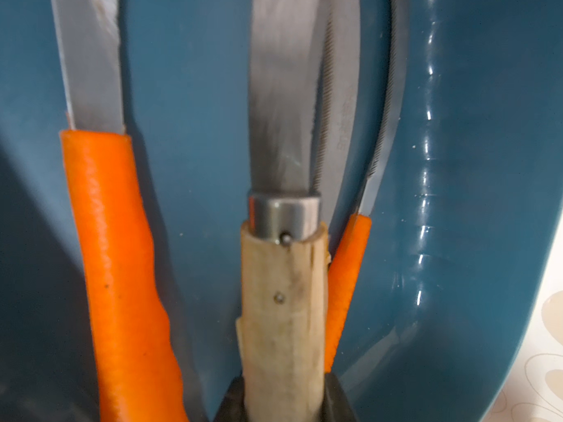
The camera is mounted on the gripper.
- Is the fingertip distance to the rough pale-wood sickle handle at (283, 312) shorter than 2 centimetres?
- no
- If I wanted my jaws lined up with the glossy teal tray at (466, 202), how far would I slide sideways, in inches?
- It's 4.2 inches right.
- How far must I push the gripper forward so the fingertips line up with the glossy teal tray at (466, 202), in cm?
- Roughly 9.2 centimetres.
